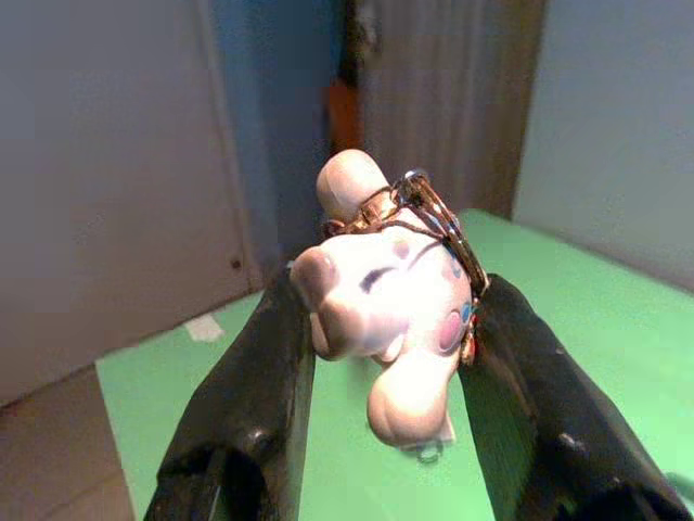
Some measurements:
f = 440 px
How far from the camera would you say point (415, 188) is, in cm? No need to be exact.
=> 9
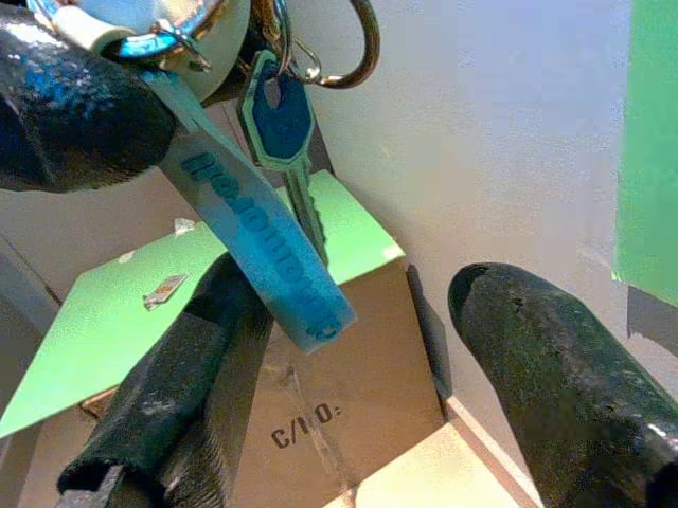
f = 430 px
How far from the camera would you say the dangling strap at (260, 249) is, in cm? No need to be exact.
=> 8
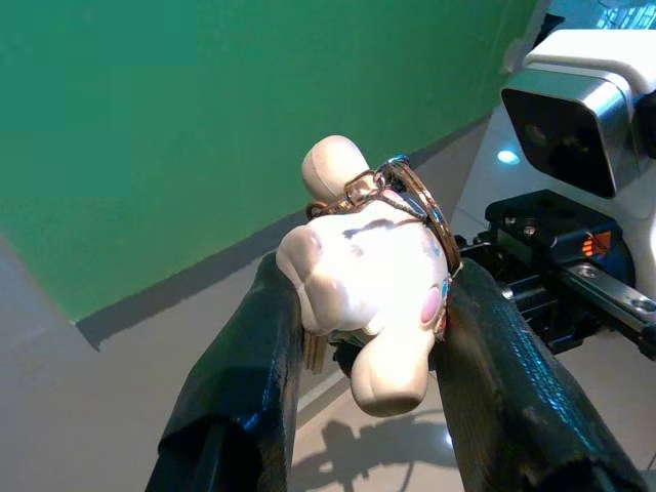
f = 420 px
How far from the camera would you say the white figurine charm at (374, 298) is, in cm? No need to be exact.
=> 8
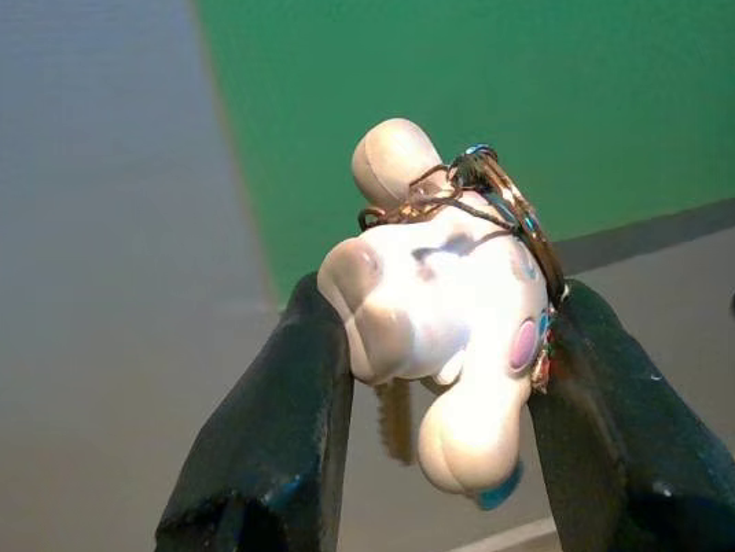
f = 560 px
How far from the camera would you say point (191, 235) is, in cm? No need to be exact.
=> 33
